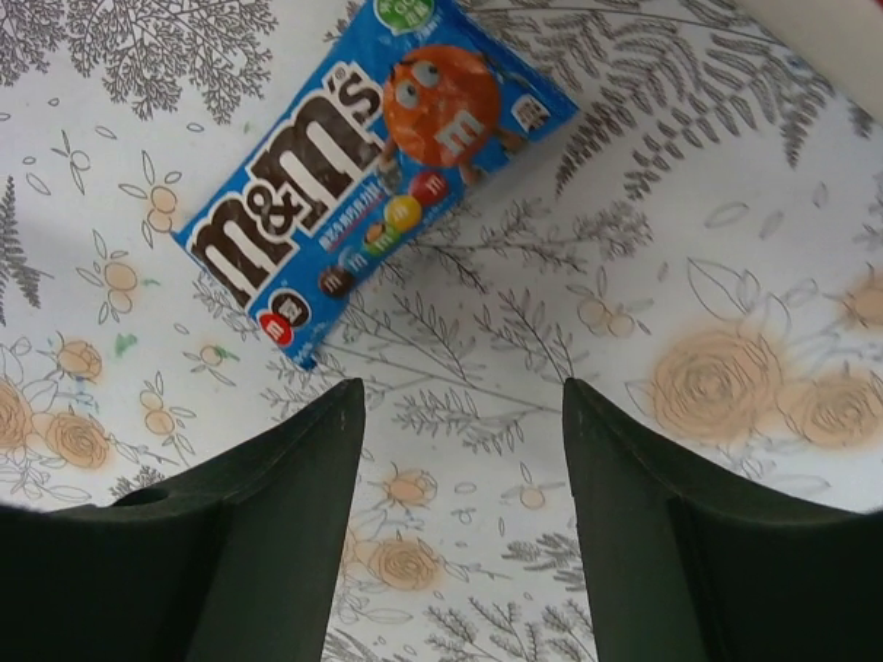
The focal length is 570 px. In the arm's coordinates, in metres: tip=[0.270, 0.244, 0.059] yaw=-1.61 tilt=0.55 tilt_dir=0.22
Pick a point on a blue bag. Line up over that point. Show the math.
Blue bag: pixel (418, 107)
Where the gripper would land: (486, 328)
Gap right in the picture ≈ -0.016 m
Gap up in the picture ≈ 0.070 m
Picture right, in the arm's axes = (cos(yaw), sin(yaw)) = (cos(-1.61), sin(-1.61)) = (-0.039, -0.999)
Picture up, in the arm's axes = (-sin(yaw), cos(yaw)) = (0.999, -0.039)
Move = gap right × picture right + gap up × picture up = -0.016 × (-0.039, -0.999) + 0.070 × (0.999, -0.039) = (0.071, 0.013) m
New position = tip + move = (0.270, 0.244) + (0.071, 0.013) = (0.341, 0.257) m
Length of the move = √(0.071² + 0.013²) = 0.072 m
Lined up already (within 0.02 m)? 0.072 ≥ 0.02, so no
